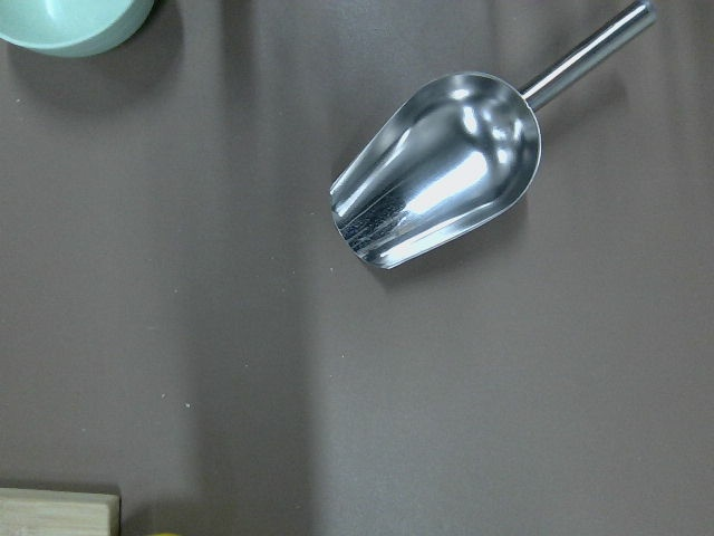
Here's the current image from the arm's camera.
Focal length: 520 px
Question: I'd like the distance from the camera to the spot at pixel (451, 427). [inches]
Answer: 14.6 in.

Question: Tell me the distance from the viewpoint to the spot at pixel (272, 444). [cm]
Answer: 37.6 cm.

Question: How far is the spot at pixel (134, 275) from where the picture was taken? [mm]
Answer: 385 mm.

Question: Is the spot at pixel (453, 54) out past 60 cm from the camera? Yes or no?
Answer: No.

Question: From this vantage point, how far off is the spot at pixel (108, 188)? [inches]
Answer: 15.3 in.

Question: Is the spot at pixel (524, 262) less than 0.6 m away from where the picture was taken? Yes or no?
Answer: Yes.

